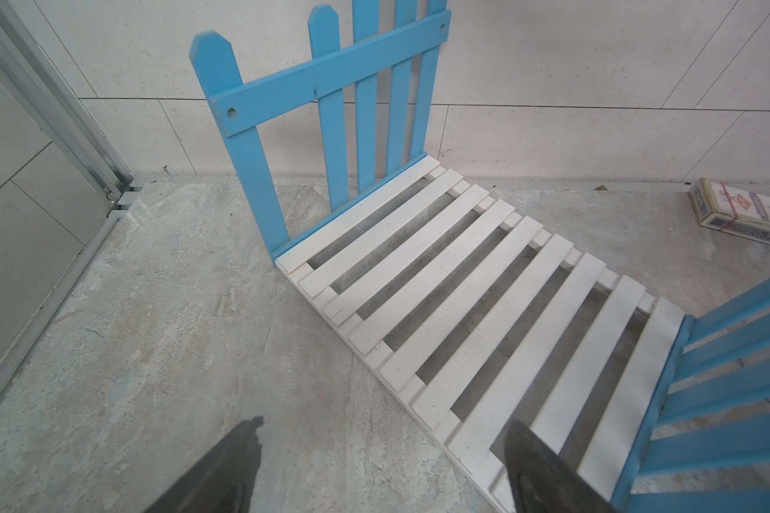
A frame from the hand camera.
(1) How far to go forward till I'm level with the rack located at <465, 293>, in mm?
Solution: About 150 millimetres
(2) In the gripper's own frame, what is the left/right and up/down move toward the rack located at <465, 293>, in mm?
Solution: Right by 69 millimetres, down by 52 millimetres
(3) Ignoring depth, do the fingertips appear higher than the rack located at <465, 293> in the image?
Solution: No
